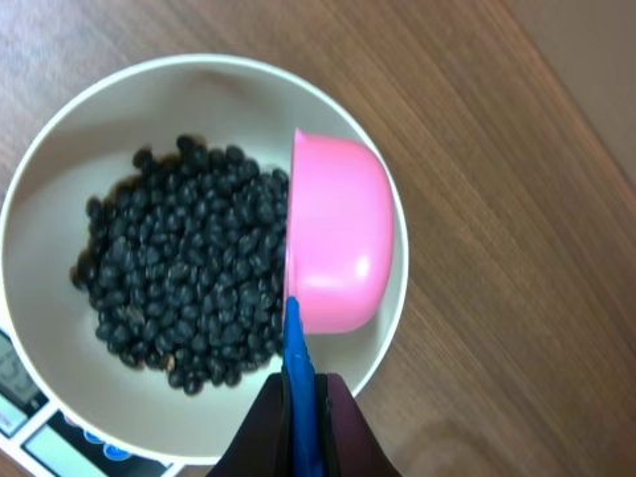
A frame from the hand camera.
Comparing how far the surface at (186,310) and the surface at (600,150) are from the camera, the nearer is the surface at (186,310).
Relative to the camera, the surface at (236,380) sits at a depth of 22 centimeters.
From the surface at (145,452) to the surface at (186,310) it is 7 centimeters.
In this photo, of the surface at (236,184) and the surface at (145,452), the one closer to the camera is the surface at (145,452).
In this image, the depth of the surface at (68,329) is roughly 18 centimeters.
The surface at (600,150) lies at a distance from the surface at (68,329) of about 44 centimeters.
